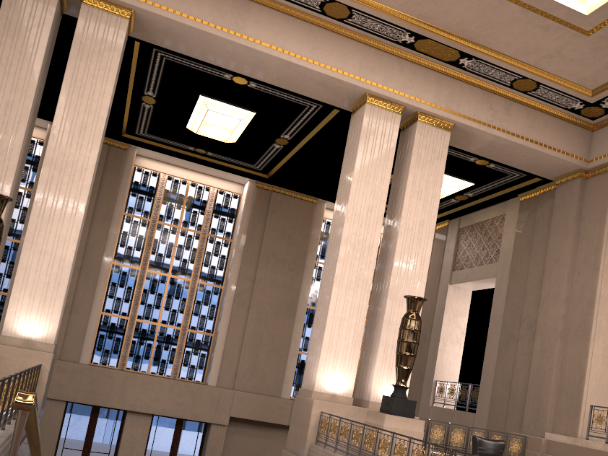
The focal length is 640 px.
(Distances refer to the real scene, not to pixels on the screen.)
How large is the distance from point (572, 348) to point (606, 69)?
16.4 feet

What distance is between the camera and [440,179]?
1173 cm

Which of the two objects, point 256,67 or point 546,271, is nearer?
point 256,67

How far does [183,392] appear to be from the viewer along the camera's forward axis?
15.8m

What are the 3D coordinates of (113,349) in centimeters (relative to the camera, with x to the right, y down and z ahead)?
(-494, 315, 1638)

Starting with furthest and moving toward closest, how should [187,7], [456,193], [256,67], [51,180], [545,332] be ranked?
[456,193], [545,332], [256,67], [187,7], [51,180]

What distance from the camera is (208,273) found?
17.5 metres

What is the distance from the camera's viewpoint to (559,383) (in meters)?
11.8

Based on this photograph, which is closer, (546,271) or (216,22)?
(216,22)

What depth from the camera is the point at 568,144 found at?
12590mm

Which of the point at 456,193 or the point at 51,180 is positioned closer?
the point at 51,180

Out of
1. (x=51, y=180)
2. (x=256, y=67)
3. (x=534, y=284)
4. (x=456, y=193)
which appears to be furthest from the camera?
(x=456, y=193)

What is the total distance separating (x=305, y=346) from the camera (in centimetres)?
1799

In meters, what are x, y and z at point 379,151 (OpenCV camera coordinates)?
(1.33, -1.32, 11.42)

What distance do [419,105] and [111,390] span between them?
32.1 ft

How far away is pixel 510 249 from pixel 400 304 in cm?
478

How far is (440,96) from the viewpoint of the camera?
1181 centimetres

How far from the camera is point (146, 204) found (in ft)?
56.8

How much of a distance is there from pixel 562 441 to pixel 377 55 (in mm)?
7631

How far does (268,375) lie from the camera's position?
16840mm

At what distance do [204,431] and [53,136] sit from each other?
9.41 metres

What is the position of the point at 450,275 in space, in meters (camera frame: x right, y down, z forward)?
(3.94, 1.26, 16.92)

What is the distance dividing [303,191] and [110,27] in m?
8.29
